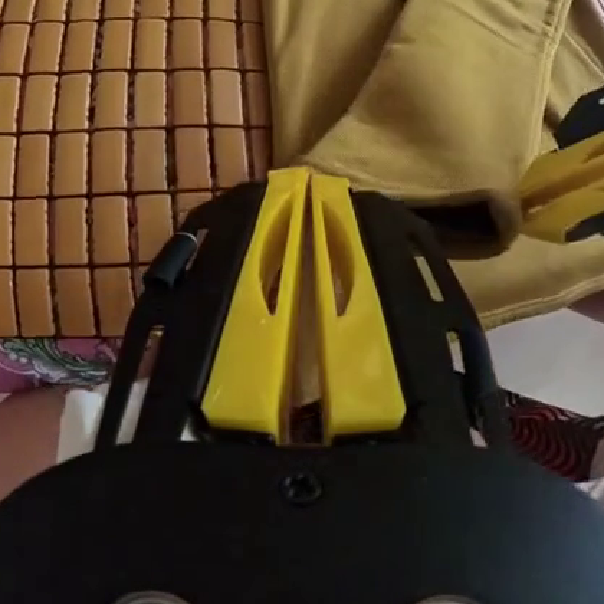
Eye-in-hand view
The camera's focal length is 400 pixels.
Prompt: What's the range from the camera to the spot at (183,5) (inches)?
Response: Looks like 8.6 in.

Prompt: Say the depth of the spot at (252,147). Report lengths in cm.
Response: About 24.1 cm from the camera.

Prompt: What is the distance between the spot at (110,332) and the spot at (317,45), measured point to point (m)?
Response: About 0.232 m apart.

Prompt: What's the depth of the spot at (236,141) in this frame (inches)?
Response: Its depth is about 9.3 in.

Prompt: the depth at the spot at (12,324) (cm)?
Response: 21.2 cm or so.

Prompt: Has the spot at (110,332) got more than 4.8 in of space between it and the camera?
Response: Yes.

